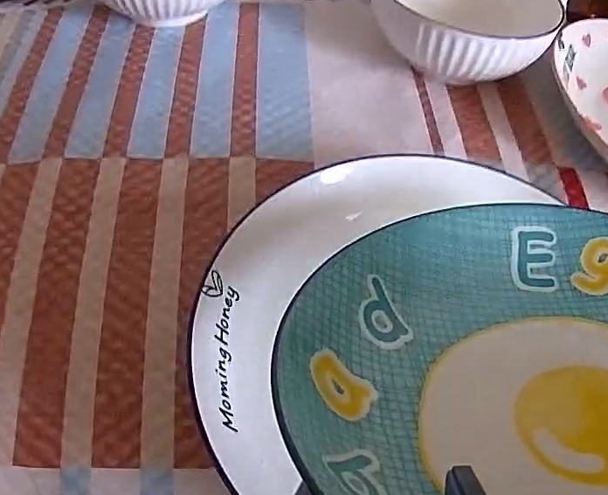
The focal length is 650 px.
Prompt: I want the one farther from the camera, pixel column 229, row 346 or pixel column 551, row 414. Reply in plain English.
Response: The more distant is pixel column 229, row 346.

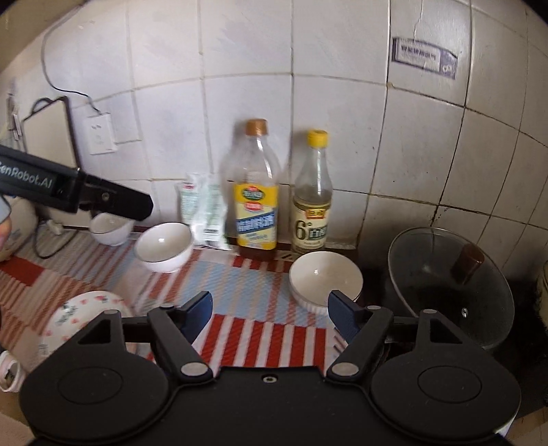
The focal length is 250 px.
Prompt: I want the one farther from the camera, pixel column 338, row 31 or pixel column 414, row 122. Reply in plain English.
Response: The more distant is pixel column 414, row 122.

